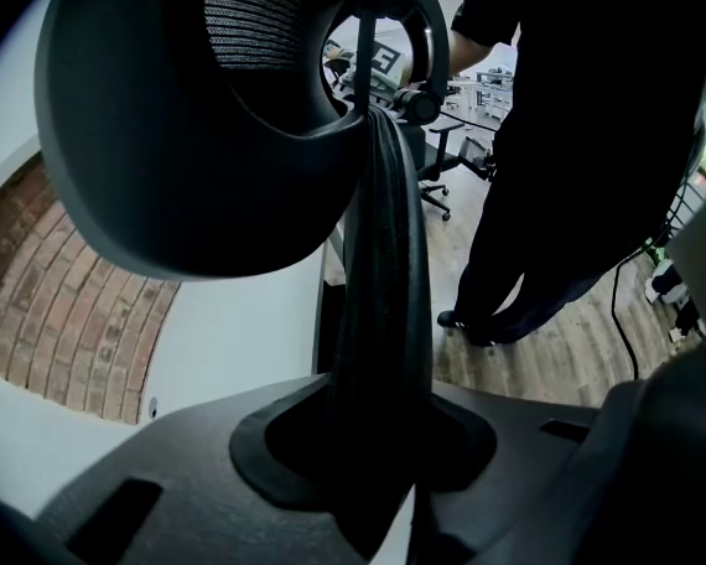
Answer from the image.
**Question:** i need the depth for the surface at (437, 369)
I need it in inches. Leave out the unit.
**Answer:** 34.2

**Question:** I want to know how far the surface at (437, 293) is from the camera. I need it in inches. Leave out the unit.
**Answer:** 43.4

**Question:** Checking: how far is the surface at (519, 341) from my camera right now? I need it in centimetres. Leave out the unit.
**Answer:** 80.0

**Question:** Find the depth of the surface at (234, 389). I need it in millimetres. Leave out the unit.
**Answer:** 333

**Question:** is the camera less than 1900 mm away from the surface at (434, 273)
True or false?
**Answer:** True.

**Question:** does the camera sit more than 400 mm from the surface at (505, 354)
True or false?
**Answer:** True.

